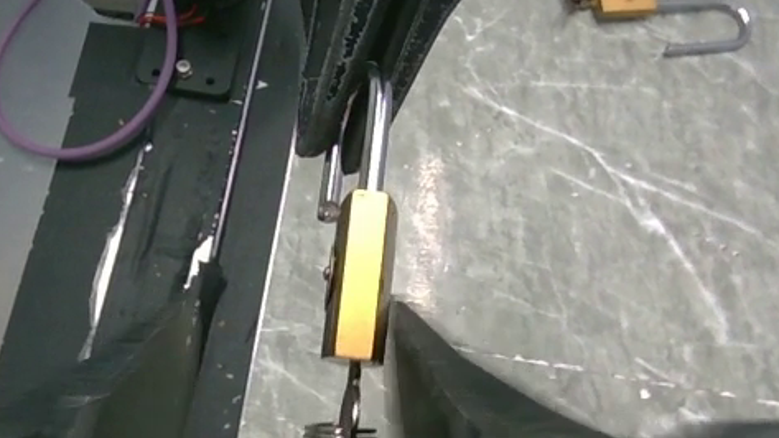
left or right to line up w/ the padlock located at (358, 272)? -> Right.
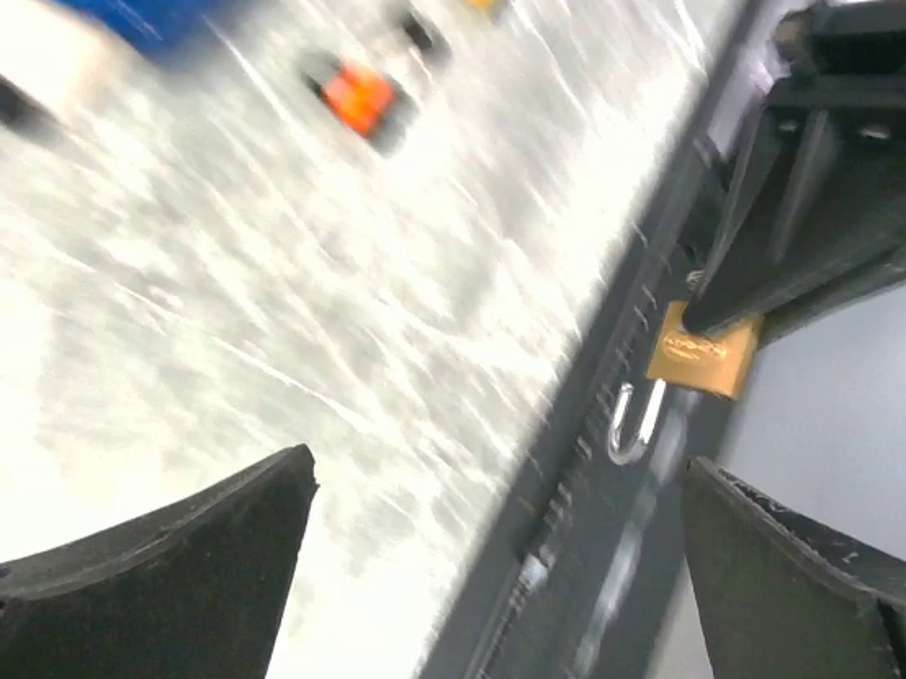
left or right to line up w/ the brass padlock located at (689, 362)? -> Right.
